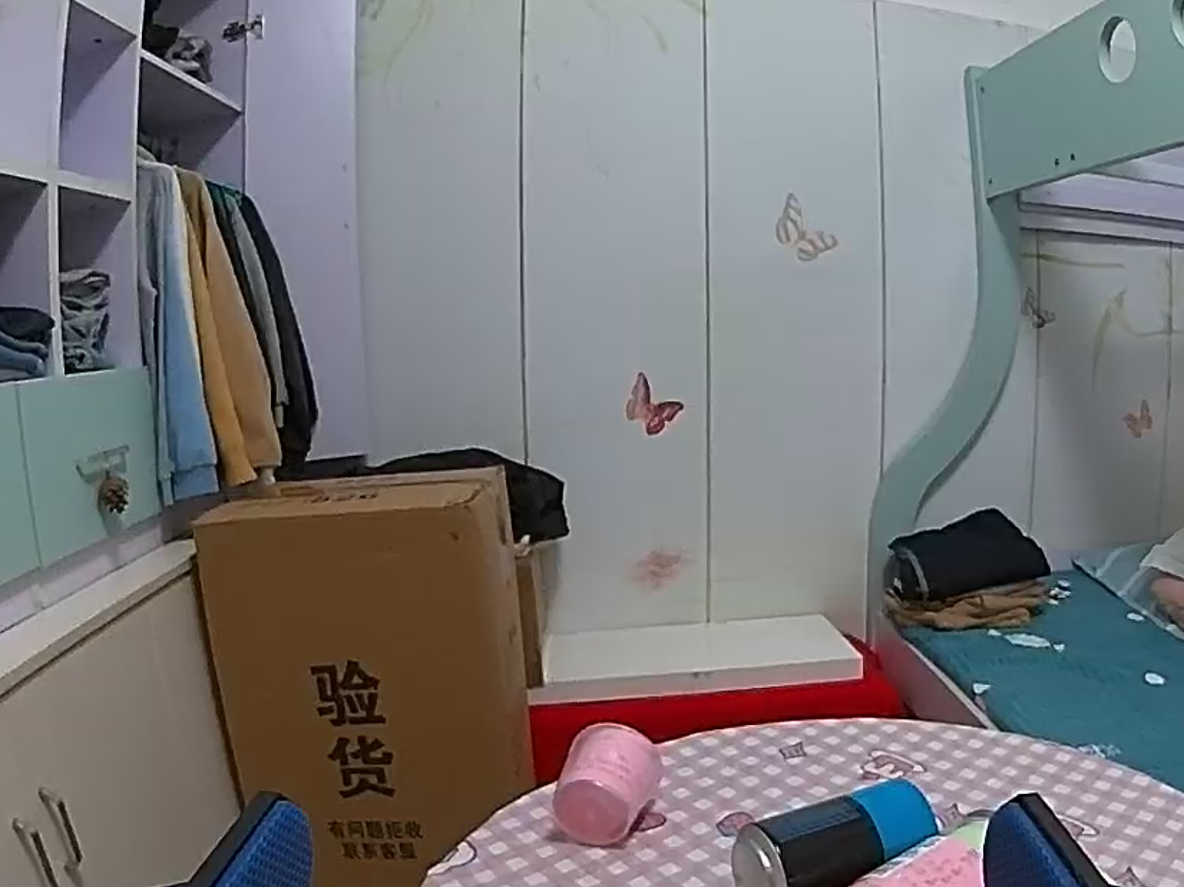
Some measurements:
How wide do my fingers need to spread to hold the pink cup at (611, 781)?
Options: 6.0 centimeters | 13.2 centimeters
6.0 centimeters
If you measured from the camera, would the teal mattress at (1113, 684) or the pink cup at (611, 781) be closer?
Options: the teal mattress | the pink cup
the pink cup
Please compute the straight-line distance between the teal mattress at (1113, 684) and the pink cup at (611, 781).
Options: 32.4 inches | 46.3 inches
46.3 inches
